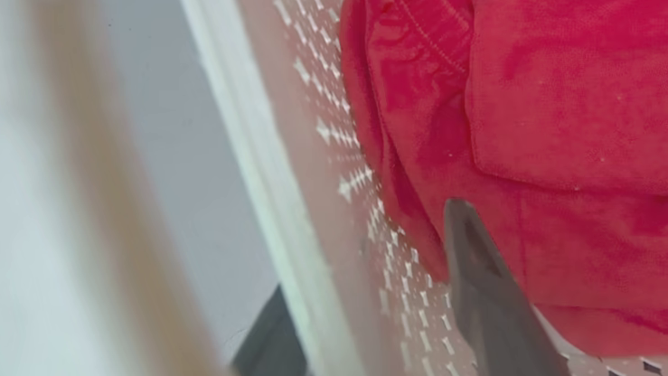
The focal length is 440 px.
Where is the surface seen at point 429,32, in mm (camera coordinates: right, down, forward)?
(49, -80, 222)

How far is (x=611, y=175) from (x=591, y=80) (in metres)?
0.043

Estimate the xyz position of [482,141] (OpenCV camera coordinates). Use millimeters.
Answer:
(69, -22, 201)

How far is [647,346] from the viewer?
0.204m

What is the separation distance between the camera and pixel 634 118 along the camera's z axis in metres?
0.173

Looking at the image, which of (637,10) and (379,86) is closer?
(637,10)

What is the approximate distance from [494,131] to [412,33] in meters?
0.071

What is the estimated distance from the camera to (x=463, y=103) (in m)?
0.216

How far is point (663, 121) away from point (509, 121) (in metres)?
0.065

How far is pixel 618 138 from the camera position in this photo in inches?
6.93

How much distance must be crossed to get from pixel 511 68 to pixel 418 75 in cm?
5.0

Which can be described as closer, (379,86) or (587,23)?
(587,23)

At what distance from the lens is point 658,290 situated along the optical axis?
192mm

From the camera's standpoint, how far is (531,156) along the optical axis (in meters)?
0.192

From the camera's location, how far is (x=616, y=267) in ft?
0.651

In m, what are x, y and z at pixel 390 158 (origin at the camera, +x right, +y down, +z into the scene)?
(0.030, -0.016, 0.236)

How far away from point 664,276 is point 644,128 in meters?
0.075

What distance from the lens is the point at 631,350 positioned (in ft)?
0.685

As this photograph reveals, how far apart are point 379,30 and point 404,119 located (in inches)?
2.06

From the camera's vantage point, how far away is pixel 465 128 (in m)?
0.215
